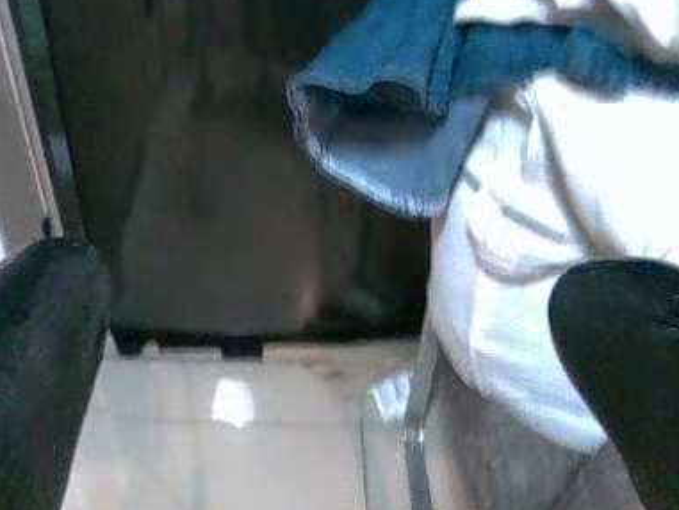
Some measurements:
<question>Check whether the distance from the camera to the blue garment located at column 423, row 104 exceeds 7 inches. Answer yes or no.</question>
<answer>yes</answer>
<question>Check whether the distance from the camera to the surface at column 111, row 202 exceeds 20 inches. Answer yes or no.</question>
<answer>yes</answer>
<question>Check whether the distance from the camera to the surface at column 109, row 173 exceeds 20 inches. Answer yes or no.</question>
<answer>yes</answer>
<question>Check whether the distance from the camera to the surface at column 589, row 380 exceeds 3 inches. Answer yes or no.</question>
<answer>yes</answer>
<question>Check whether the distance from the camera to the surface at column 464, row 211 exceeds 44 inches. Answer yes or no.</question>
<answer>no</answer>
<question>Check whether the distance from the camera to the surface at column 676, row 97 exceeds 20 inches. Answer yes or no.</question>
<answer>no</answer>
